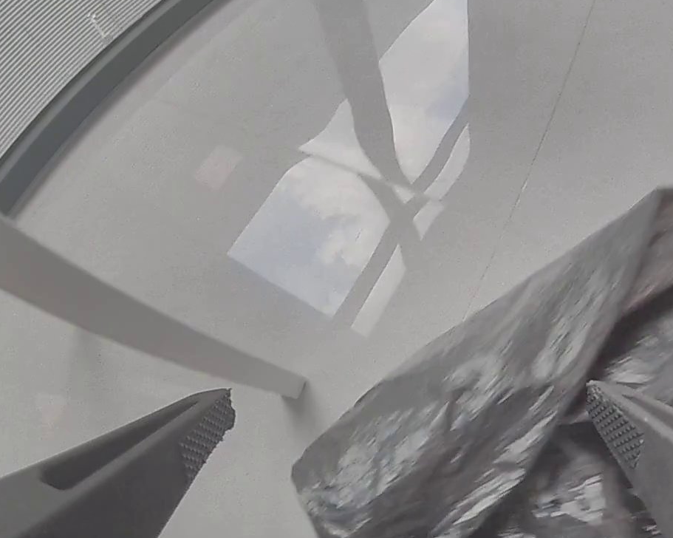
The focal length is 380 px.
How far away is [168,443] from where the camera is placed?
0.262 ft

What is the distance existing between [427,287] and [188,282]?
0.31 metres

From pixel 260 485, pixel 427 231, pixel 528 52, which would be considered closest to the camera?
pixel 260 485

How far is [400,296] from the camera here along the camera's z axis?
408 millimetres

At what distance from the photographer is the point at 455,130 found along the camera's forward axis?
1.548 ft

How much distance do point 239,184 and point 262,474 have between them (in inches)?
14.71

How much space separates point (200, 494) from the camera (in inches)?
15.00

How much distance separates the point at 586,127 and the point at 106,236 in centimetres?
73.5

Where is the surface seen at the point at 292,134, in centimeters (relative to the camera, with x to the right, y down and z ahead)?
(-6.9, -19.8, 55.3)

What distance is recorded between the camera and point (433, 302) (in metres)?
0.39

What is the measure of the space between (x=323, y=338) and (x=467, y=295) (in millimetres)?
160

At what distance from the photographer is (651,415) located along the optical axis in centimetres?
6.9

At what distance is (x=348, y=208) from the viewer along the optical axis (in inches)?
18.61

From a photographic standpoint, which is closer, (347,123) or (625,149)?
(625,149)

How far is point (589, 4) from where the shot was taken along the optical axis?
1.627 ft

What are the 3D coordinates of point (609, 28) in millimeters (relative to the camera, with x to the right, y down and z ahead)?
(458, -398, 462)

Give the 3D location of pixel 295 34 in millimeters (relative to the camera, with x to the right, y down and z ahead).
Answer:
(-94, -457, 672)

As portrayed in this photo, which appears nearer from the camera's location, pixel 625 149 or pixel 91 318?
pixel 91 318

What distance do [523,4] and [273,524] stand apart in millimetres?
851

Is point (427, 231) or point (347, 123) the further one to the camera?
point (347, 123)

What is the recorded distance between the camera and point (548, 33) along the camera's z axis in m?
0.49

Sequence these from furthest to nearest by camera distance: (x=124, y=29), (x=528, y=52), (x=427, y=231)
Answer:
(x=124, y=29)
(x=528, y=52)
(x=427, y=231)

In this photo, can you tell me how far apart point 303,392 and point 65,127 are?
787 mm
